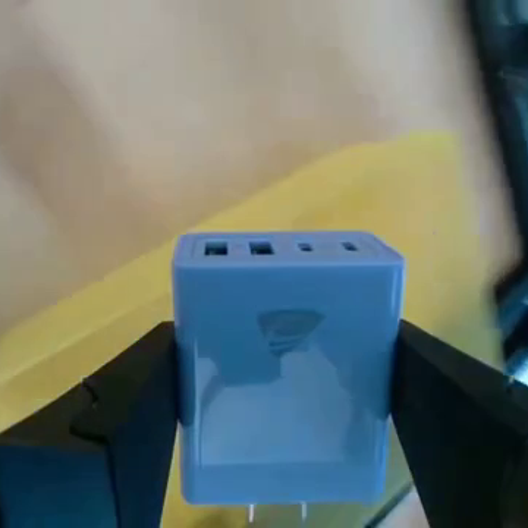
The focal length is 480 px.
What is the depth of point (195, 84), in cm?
23.7
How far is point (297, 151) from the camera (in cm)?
27.3
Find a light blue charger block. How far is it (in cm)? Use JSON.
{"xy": [286, 365], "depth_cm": 9.2}
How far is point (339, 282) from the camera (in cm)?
8.8
